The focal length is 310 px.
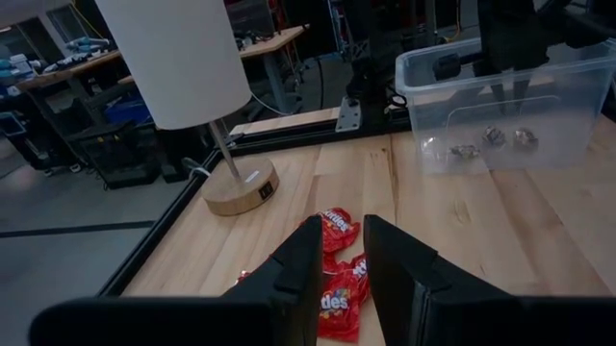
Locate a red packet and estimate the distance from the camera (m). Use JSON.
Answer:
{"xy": [335, 231], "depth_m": 0.414}

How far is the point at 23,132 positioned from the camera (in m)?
3.217

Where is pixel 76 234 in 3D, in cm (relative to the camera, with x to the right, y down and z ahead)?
(-176.1, 44.8, 232.6)

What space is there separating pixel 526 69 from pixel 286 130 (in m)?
0.476

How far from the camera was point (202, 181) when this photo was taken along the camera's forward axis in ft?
2.144

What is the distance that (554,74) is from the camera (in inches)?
14.00

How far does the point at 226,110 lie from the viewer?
45.0cm

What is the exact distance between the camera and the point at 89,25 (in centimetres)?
413.4

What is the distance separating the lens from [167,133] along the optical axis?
7.837 ft

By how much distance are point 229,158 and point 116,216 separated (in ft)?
7.587

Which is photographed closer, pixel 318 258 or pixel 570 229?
pixel 318 258

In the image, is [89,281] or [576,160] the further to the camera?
[89,281]

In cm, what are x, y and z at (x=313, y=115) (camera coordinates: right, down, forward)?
(0.8, -15.2, 79.2)

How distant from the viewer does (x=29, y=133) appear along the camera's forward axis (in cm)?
324.7

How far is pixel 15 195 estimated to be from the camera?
3.286m

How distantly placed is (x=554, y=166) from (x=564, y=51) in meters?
0.176

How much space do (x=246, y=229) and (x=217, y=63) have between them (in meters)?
0.249

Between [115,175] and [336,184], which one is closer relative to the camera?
[336,184]
